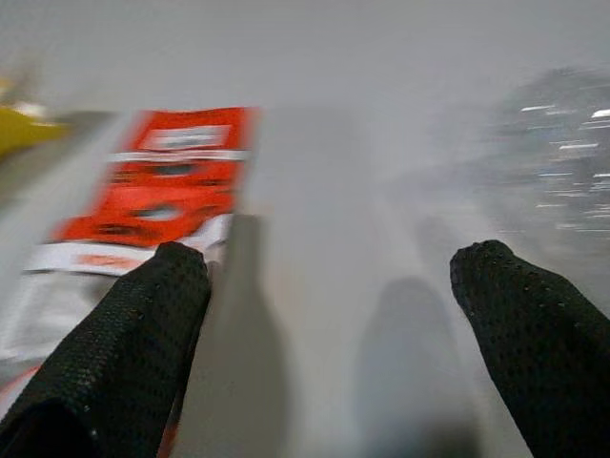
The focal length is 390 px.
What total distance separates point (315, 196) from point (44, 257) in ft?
0.325

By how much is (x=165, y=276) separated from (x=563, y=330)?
7.3 centimetres

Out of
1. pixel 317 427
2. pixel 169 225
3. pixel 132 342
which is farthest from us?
pixel 169 225

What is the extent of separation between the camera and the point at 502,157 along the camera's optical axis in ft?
0.523

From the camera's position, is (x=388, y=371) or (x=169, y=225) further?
(x=169, y=225)

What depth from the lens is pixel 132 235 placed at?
13.6cm

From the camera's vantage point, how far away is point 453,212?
0.467ft

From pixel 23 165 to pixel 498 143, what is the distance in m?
0.220

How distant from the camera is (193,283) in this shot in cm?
8.9

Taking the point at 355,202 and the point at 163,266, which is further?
the point at 355,202

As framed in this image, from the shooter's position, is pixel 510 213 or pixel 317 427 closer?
pixel 317 427

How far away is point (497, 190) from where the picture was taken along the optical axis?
148 mm

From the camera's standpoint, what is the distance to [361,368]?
0.103 metres

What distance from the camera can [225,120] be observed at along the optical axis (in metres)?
0.192

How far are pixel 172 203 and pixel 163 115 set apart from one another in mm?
72

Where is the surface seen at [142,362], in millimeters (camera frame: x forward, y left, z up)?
(65, 28, -23)

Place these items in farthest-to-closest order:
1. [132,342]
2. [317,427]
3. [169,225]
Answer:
[169,225] → [317,427] → [132,342]

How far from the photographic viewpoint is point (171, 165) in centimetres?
16.6

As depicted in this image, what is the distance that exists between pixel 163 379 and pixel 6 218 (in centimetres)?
13.1

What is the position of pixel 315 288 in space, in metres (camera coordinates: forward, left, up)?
(0.119, -0.003, -0.020)

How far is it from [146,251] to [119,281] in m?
0.056

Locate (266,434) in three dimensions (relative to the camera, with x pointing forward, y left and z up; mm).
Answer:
(93, 10, -51)

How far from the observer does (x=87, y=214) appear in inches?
5.94
